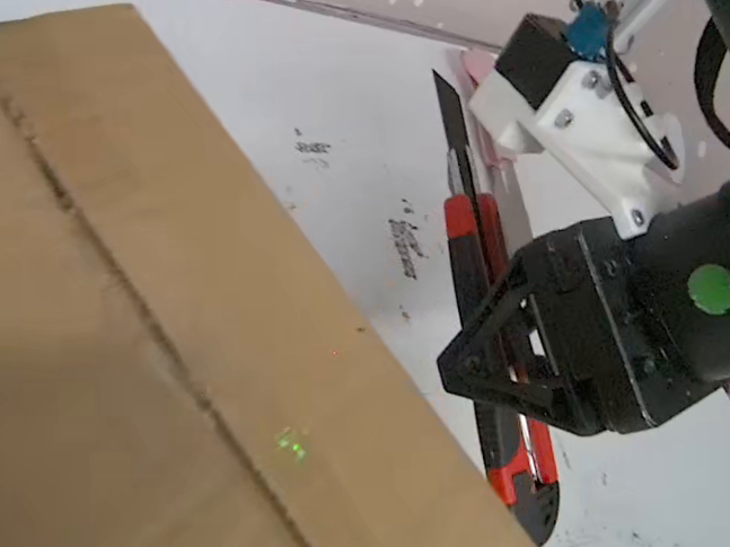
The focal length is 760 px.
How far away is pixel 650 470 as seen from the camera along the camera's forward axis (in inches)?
21.50

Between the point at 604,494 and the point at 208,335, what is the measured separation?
37.8 centimetres

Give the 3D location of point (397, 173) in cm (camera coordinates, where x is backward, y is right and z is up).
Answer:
(-56.8, 2.4, 7.3)

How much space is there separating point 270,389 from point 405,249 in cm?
32.9

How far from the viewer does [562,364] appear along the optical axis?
0.268 m

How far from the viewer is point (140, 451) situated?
180 millimetres

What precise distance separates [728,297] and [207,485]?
170mm

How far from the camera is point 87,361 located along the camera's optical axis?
18.4cm

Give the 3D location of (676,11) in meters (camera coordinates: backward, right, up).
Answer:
(-0.753, 0.313, 0.250)

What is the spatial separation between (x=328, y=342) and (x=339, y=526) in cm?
5.0

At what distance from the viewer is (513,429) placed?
33.3cm

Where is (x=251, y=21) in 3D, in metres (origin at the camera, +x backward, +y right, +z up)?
(-0.568, -0.089, 0.184)

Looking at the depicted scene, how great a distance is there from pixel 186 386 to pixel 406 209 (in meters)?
0.370

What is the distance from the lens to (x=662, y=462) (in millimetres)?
558

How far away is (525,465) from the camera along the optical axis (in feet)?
1.094

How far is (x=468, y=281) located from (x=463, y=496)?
122mm

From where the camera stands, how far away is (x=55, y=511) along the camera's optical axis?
0.165 meters

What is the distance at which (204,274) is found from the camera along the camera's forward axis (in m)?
0.215
